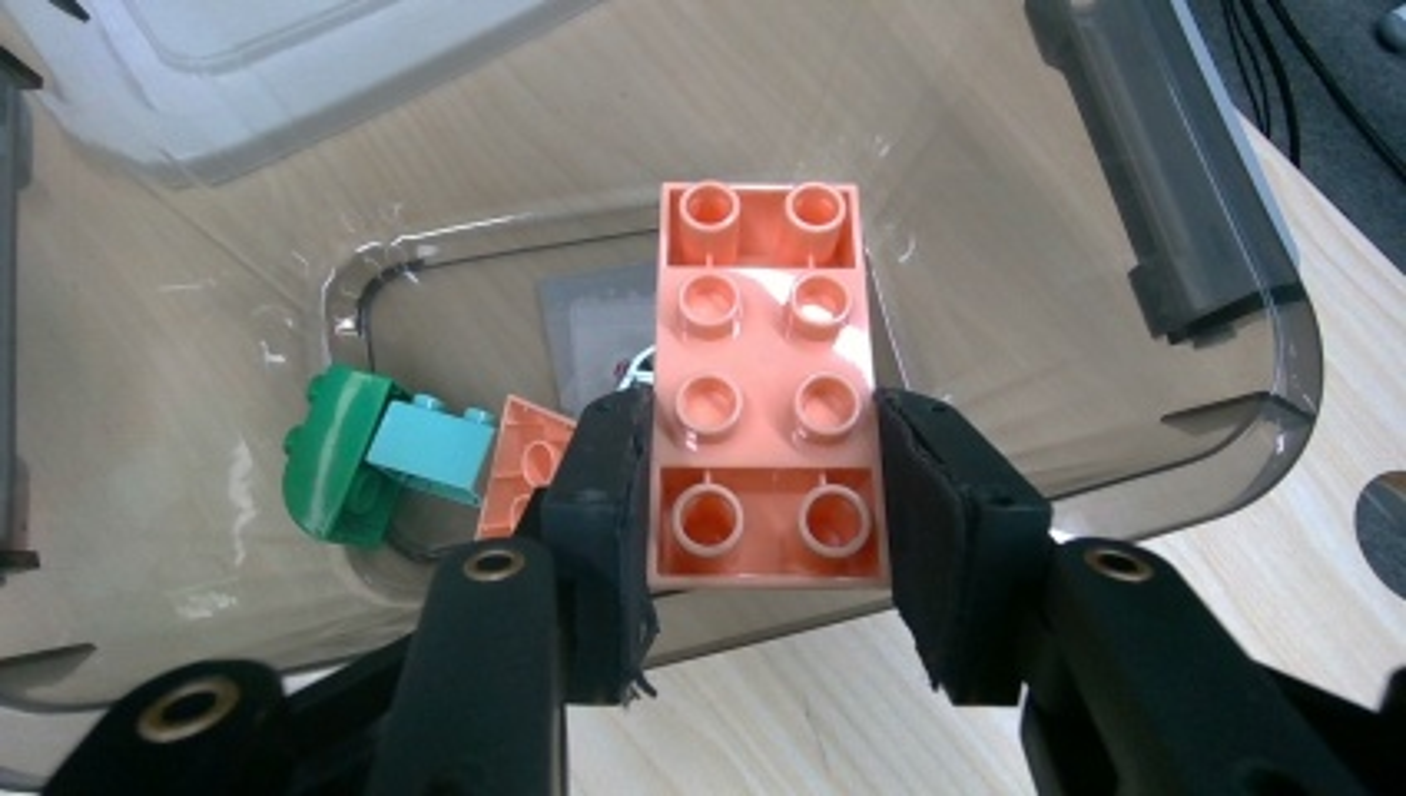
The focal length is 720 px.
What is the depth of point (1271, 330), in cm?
13.0
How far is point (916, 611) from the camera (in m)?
0.086
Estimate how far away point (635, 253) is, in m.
0.258
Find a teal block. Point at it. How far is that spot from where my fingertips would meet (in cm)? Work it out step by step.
Where the fingertips would meet: pixel (758, 439), depth ≈ 11.2 cm
Teal block: pixel (426, 452), depth ≈ 19.8 cm
Ahead = object depth - fingertip depth = 19.8 - 11.2 = 8.6 cm
Right of the fingertips ≈ -8.5 cm
Down from the fingertips ≈ 0.9 cm
Distance = √(ahead² + right² + down²) = √(8.6² + (-8.5)² + 0.9²) = 12.1 cm
